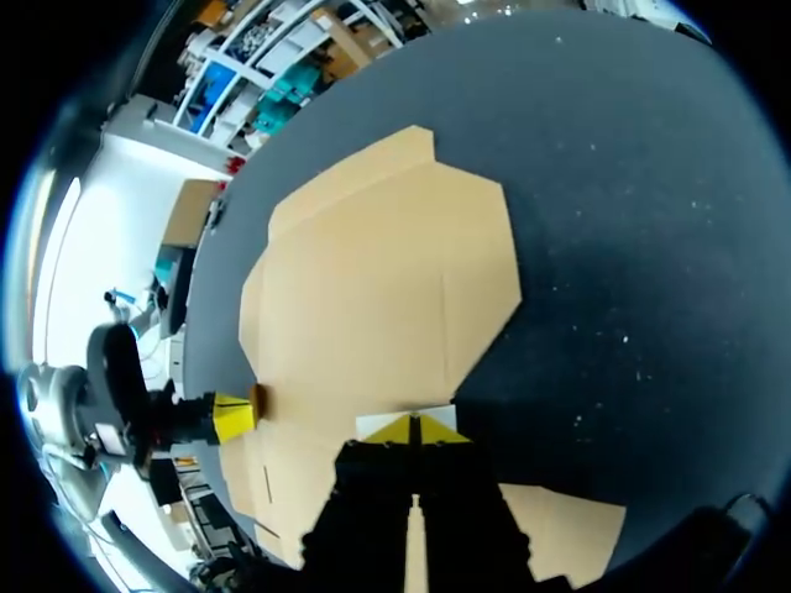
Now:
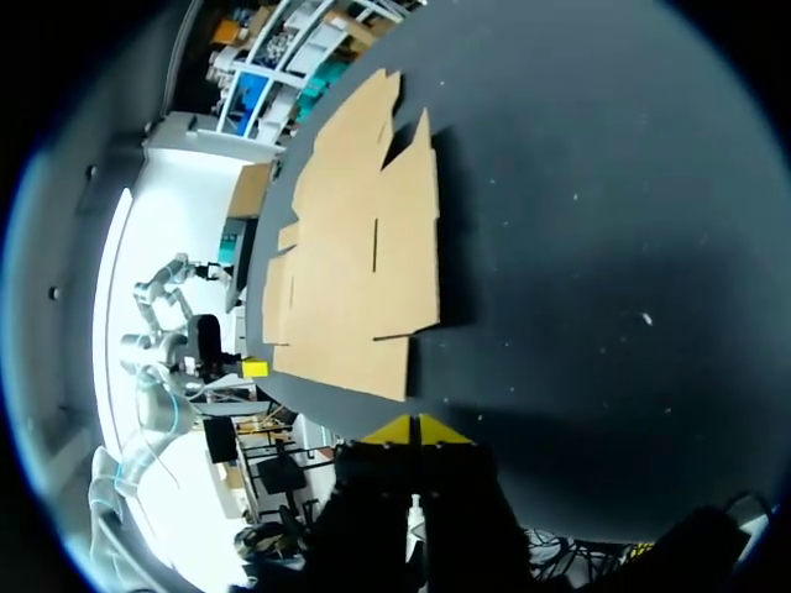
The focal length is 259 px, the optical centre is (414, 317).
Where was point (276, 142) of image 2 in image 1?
[228, 145]
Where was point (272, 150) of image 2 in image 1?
[223, 154]
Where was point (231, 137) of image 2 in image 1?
[185, 133]
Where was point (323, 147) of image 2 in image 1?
[286, 249]
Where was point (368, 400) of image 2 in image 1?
out of view
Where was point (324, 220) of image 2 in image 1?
[317, 449]
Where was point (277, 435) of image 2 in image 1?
hidden
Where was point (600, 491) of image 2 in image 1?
on the gripper
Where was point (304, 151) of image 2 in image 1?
[253, 218]
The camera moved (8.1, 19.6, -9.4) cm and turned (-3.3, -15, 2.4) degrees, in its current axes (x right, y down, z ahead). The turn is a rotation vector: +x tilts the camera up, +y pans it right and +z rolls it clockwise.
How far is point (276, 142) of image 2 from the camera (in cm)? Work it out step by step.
In image 1: (228, 145)
Lens distortion: too large to triangulate
Estimated depth ≈ 253.5 cm
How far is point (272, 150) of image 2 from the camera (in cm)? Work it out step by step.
In image 1: (223, 154)
Lens distortion: too large to triangulate
Estimated depth ≈ 262.9 cm
